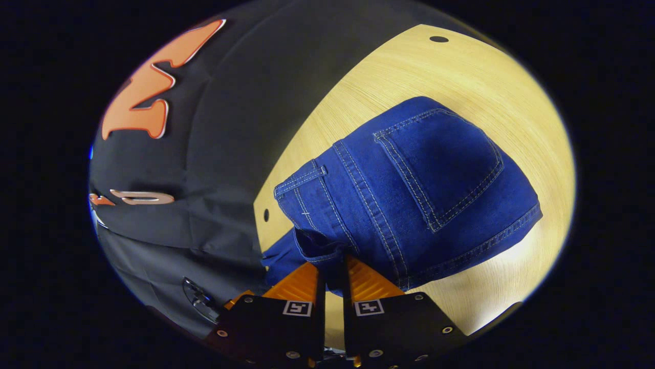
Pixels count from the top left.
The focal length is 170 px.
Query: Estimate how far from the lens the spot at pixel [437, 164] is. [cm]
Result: About 12 centimetres.
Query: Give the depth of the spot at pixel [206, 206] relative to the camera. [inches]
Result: It's roughly 22 inches from the lens.
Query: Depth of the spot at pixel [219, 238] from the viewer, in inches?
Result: It's 26 inches away.
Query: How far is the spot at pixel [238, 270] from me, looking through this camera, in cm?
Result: It's roughly 73 centimetres from the lens.
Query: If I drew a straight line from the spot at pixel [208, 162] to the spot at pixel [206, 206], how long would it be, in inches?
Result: I'd say 12 inches.
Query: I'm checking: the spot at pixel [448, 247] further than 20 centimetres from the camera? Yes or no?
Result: no
